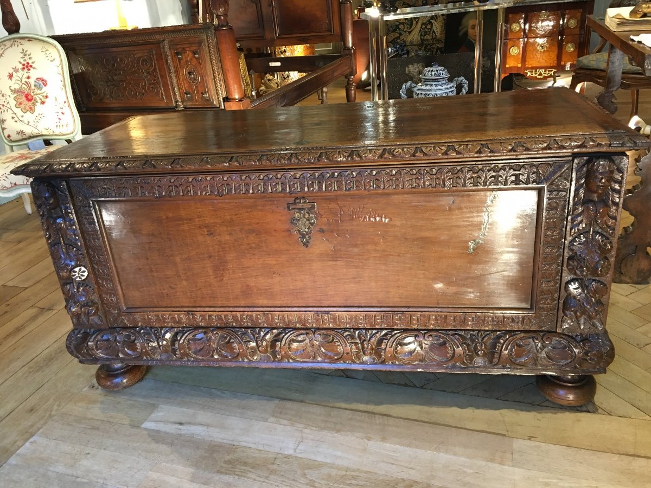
- What is the real-world size of the bun foot at 567,389 at its longest?
- About 0.15 m, I think.
- Tell me the distance from the camera to the bun foot at 567,389.
- It's 1.79 m away.
- how long the carved top edge molding at 326,156 in real life
- It's 1.41 m long.
- the depth at the carved top edge molding at 326,156?
- About 1.61 m.
